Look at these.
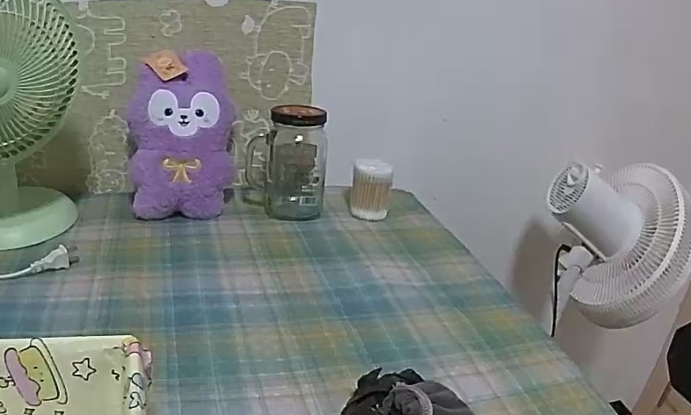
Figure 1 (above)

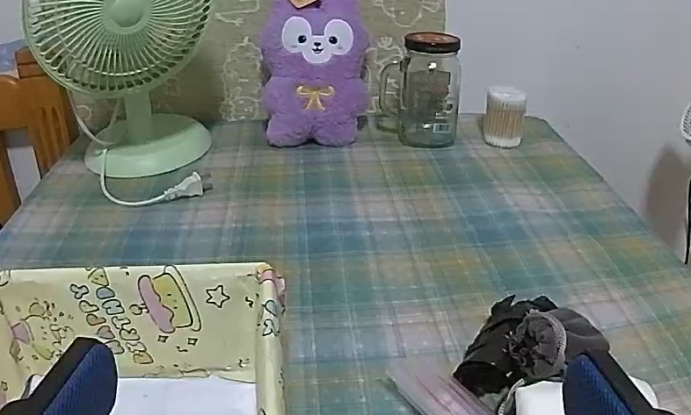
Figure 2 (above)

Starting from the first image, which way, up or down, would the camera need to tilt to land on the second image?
Down.
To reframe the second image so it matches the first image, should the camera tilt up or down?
Up.
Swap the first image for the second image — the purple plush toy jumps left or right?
Right.
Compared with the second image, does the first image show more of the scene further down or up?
Up.
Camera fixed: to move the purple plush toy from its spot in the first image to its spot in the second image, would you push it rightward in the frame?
Yes.
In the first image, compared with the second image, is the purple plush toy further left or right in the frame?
Left.
